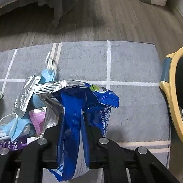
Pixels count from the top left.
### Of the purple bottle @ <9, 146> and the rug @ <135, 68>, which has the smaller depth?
purple bottle

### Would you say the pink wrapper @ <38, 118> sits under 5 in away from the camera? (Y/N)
N

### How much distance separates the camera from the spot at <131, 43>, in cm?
27.4

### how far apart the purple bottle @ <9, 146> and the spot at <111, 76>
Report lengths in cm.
24.2

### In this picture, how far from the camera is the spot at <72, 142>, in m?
0.115

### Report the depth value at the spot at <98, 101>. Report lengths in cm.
12.1

